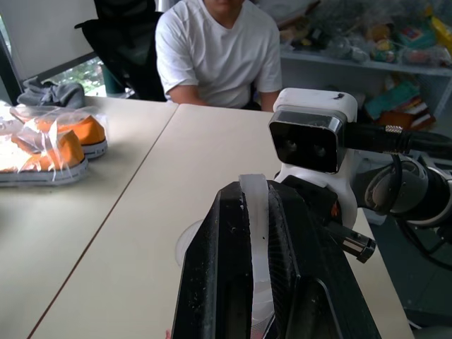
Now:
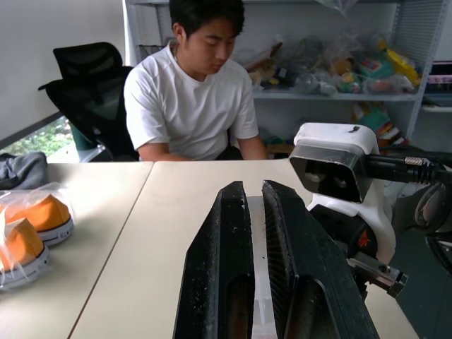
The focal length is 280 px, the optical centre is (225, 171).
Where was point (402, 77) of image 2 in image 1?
[442, 49]
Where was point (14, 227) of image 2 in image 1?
[63, 135]
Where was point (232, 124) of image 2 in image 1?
[255, 77]
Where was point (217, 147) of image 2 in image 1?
[240, 100]
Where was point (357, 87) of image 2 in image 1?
[391, 57]
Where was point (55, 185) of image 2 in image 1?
[94, 109]
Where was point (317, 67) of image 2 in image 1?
[353, 31]
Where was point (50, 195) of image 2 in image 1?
[90, 116]
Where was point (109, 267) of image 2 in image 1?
[136, 180]
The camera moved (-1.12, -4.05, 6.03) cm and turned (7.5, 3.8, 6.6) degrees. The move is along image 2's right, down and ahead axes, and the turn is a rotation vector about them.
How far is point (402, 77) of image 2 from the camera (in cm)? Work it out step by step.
Match in image 1: (442, 49)
Lens distortion: too large to triangulate
Depth: about 146.1 cm
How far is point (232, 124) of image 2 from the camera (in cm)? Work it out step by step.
Match in image 1: (255, 77)
Lens distortion: small
Corrected for the turn = (255, 77) rotated by (-7.5, -3.8, -6.6) degrees = (227, 115)
Disparity in y = 115 - 124 = -9 px, too small to triangulate
Depth: about 106.8 cm
